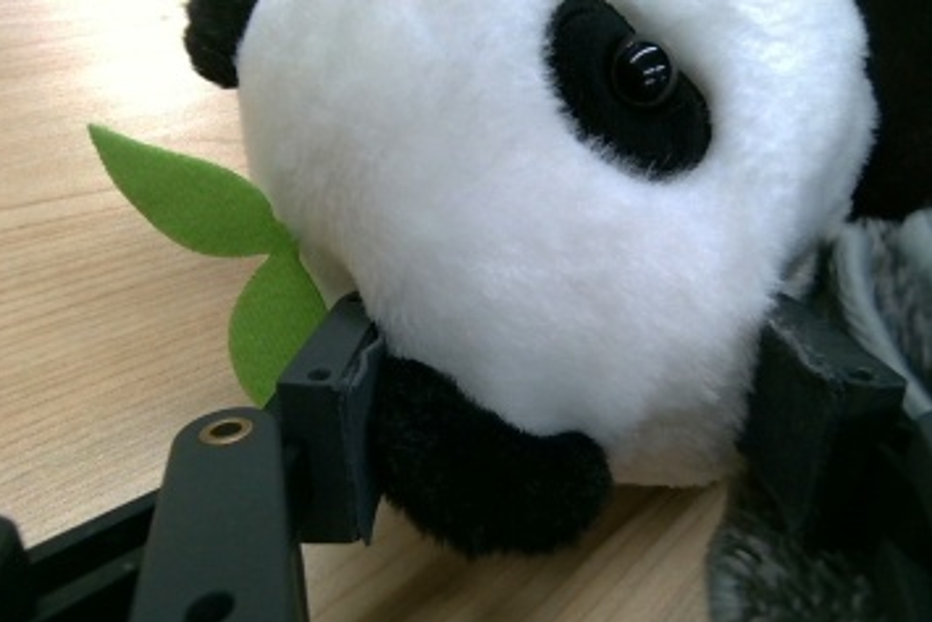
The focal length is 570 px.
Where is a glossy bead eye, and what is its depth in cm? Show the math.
Position in the image: (641, 69)
Endpoints: (616, 49), (665, 98)
Size in pixels = √((665 - 616)² + (98 - 49)²) = 69 px
Real size ≈ 1.1 cm
Distance from the camera = focal length · real size / size in pixels = 570 · 1.1 / 69 = 9.1 cm
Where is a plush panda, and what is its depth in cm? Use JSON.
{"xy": [568, 171], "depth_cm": 8.6}
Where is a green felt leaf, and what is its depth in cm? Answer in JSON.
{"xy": [279, 313], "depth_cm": 10.7}
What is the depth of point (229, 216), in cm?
10.5
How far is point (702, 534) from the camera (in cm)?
14.6
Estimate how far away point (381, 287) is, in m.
0.086
